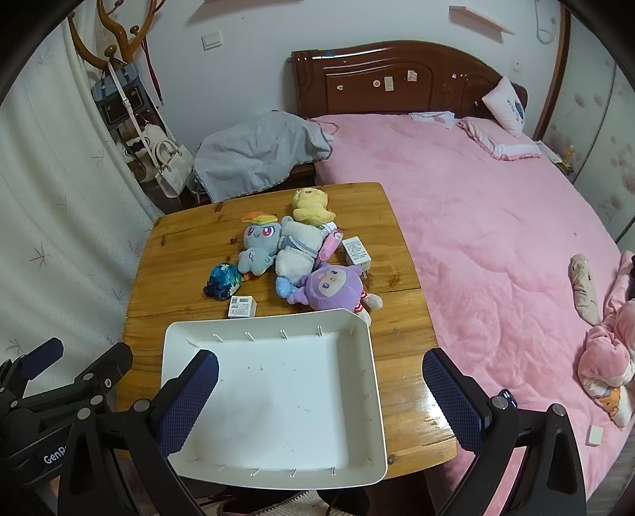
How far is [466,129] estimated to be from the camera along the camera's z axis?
41.03 inches

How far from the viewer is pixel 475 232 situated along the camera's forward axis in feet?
2.176

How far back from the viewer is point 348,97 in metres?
0.969

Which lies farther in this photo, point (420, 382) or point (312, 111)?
point (312, 111)

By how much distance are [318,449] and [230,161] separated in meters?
0.966

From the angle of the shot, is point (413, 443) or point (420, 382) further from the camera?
point (420, 382)

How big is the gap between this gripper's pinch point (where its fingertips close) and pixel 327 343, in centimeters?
27.4

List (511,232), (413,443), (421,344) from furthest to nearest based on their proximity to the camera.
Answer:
(511,232), (421,344), (413,443)

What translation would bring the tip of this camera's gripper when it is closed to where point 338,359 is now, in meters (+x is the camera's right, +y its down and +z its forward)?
(0.027, 0.090, 0.251)

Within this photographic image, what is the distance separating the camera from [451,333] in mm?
516

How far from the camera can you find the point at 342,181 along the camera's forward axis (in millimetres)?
778

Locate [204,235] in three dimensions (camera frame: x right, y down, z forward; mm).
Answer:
(-285, -110, 542)

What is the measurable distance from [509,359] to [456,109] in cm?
146.2

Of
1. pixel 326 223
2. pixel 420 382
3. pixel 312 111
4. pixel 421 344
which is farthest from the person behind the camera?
pixel 312 111

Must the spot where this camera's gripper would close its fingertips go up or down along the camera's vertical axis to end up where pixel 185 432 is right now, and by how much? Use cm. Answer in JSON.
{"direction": "down", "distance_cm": 2.4}

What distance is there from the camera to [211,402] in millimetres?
349

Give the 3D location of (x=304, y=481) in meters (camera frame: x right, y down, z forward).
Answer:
(-0.021, 0.262, 0.239)

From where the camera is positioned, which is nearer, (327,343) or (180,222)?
(327,343)

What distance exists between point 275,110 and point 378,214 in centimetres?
96.4

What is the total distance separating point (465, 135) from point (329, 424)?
1.476m

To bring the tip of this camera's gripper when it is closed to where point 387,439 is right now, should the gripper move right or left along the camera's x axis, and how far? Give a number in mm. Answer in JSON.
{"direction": "right", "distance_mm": 101}

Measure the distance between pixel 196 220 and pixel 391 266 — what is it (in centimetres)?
49.8

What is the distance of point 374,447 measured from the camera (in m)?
0.284

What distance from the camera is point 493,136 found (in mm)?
951

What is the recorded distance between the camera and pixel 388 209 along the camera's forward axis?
54.7 centimetres

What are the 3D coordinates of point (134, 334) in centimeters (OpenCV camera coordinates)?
(-41.5, 12.0, 41.8)

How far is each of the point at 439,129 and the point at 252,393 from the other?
139.5 centimetres
